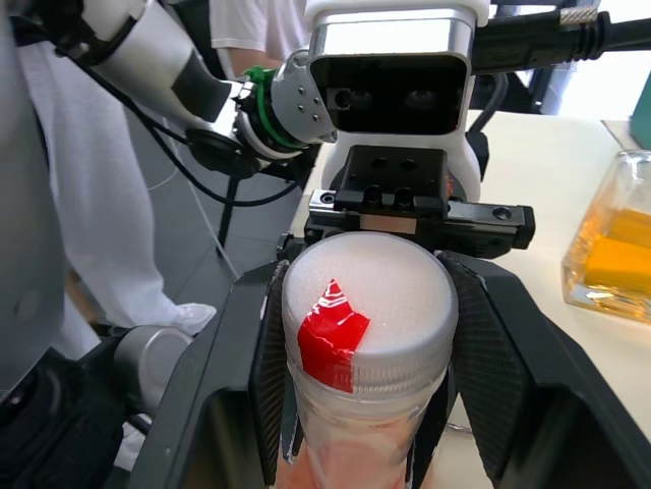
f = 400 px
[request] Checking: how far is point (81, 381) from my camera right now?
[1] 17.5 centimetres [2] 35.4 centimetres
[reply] [2] 35.4 centimetres
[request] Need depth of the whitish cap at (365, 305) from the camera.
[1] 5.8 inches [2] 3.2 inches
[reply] [2] 3.2 inches
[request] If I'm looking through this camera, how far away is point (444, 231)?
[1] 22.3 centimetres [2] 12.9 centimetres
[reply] [2] 12.9 centimetres
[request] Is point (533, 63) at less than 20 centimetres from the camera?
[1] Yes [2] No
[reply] [1] Yes
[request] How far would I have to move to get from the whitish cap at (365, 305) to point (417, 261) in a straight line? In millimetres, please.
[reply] 16 millimetres.
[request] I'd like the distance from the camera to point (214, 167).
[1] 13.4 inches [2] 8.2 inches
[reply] [1] 13.4 inches
